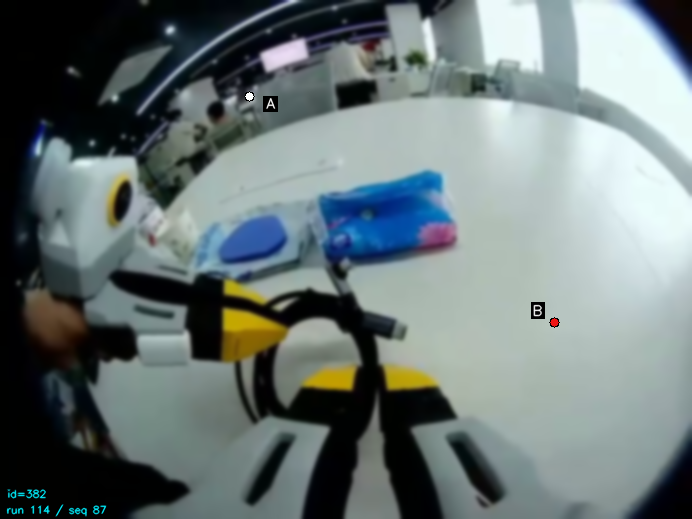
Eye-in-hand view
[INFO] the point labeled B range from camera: 0.144 metres
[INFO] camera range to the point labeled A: 2.452 metres
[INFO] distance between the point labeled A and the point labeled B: 3.987 metres
